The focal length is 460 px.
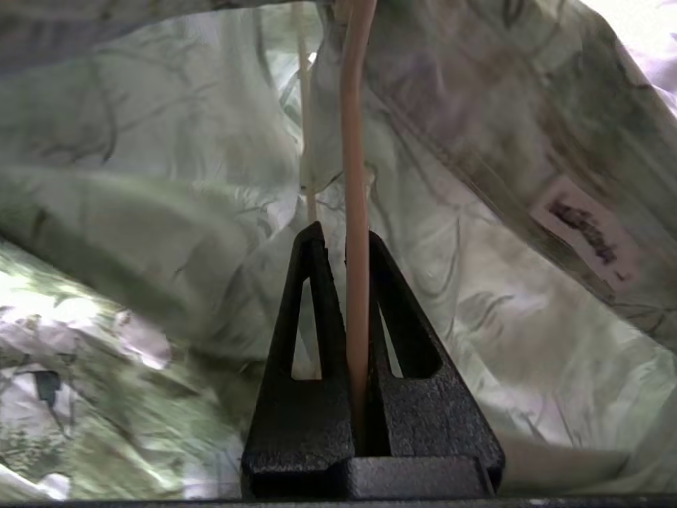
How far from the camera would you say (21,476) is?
23.9 centimetres

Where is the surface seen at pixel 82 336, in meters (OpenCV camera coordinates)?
(-0.155, 0.050, 0.265)

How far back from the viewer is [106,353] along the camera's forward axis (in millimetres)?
265

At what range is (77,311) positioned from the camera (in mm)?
269

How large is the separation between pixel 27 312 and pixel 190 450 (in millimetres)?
131

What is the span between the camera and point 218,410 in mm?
271

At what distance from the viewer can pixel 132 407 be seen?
0.259m

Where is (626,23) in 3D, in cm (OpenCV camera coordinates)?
(29.4, -23.6, 48.8)

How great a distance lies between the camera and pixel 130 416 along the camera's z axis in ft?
0.845

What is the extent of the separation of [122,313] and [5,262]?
103 mm

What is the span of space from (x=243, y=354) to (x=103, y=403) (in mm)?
88

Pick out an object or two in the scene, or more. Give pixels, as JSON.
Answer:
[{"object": "hanger", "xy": [354, 177]}]

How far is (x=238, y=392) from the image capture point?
0.916ft

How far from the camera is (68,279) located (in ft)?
0.936

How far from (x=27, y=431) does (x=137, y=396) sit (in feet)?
0.211
